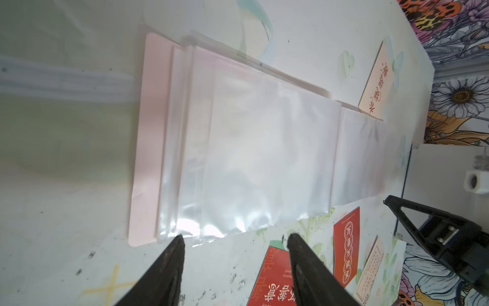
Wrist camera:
Query: The photo album @ (251, 145) is the target. How far do I shift sideways and vertically to align?
Result: right 1.2 centimetres, then up 1.4 centimetres
Query: Given the gripper's current pointing direction, how far ahead of the fingertips is the photo album @ (251, 145)?
Result: 9.0 centimetres
